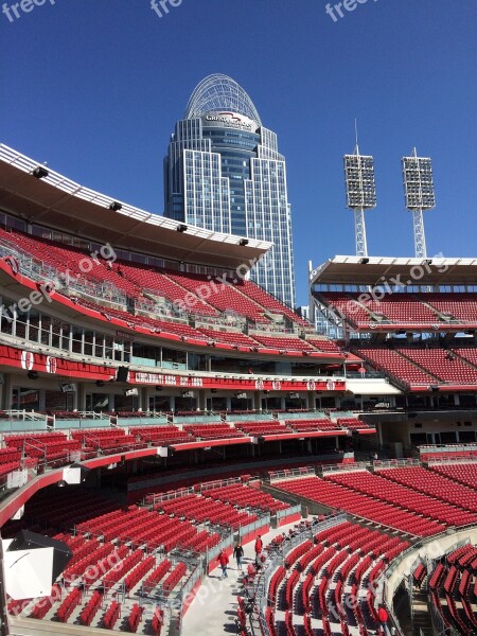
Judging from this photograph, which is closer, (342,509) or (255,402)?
(342,509)

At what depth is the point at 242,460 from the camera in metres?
36.7

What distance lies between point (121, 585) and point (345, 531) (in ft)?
47.9

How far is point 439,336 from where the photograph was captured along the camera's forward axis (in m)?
54.9

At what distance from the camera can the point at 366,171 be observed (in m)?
63.7

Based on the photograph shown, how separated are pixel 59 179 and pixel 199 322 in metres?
14.1

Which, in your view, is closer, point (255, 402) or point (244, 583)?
point (244, 583)

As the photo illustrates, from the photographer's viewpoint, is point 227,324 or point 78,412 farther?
point 227,324

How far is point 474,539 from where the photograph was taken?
29.4 m

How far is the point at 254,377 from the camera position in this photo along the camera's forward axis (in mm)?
39375

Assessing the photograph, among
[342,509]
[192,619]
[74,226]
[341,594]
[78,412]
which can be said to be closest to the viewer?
[192,619]

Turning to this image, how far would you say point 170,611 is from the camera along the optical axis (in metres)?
13.8

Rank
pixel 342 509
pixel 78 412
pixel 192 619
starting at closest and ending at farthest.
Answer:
pixel 192 619, pixel 78 412, pixel 342 509

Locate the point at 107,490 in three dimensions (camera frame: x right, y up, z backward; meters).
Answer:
(-6.15, -8.09, -25.03)

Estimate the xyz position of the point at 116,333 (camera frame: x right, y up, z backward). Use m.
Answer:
(-7.02, -0.88, -30.56)

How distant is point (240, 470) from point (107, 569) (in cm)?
1980

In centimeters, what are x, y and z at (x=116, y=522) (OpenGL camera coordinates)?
(-466, -776, -2027)

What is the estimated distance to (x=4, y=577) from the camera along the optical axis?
7301 millimetres

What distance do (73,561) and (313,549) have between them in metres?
11.6

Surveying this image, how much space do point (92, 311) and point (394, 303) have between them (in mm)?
37176

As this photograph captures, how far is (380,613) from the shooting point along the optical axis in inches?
622

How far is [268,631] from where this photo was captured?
14.0 m

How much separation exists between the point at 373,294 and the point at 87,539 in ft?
147
